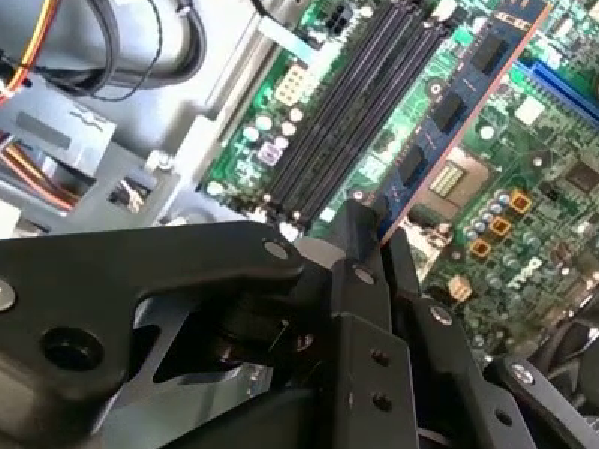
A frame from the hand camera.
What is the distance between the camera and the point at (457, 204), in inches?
about 13.8 in

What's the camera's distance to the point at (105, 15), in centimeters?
about 29.9 cm

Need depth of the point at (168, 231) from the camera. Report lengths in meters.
about 0.100 m

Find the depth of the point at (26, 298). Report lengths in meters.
about 0.073 m

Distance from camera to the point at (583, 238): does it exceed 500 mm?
no

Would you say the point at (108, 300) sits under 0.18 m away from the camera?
yes

